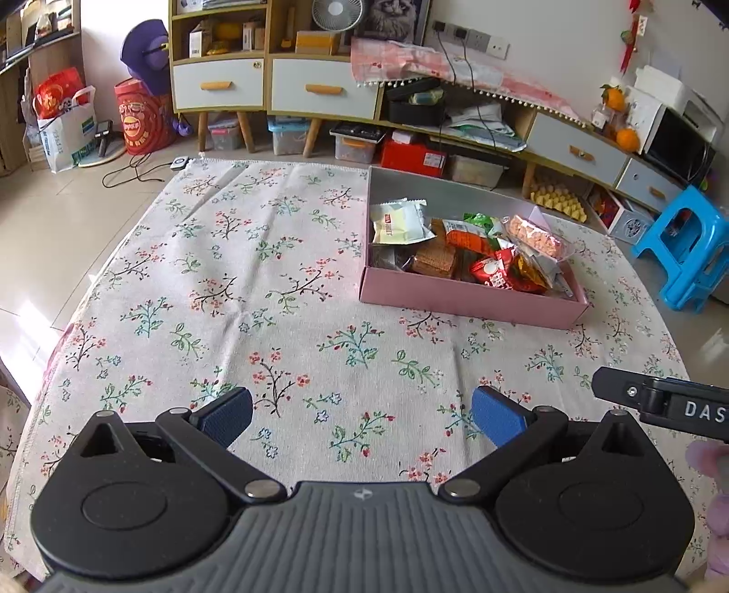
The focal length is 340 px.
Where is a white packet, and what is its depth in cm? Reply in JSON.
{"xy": [399, 223], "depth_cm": 32.3}
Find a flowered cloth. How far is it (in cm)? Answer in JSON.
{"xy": [228, 283], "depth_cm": 31.8}
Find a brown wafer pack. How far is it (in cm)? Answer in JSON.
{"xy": [435, 262], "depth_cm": 30.9}
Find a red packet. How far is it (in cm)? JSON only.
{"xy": [495, 273], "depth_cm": 30.4}
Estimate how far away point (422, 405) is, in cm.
26.1
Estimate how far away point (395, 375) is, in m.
0.278
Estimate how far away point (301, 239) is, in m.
0.370
